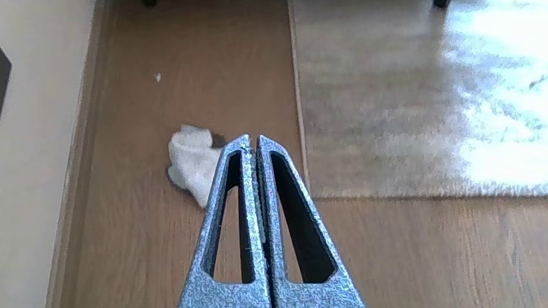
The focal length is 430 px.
If I'm looking through this camera, how far away is the spot at pixel (298, 148)? (Unit: inches)
32.8
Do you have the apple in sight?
no
Looking at this photo, what's the depth of the spot at pixel (123, 254)? (Unit: inches)
28.0
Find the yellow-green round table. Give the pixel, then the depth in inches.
no yellow-green round table in view
